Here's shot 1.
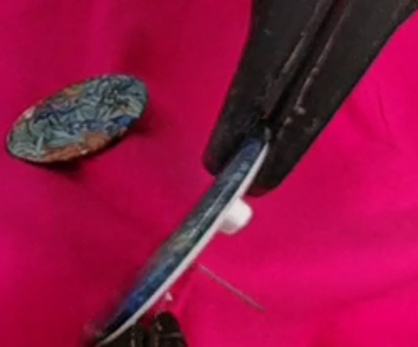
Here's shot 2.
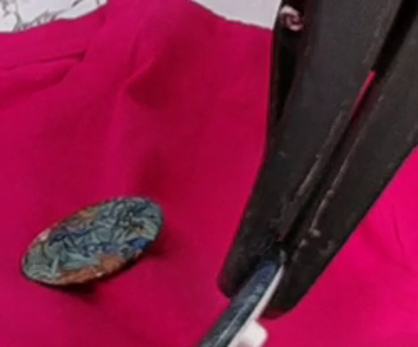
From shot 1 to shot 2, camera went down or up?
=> Up.
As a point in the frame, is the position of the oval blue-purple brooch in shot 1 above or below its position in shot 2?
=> Above.
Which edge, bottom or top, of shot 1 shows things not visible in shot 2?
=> Bottom.
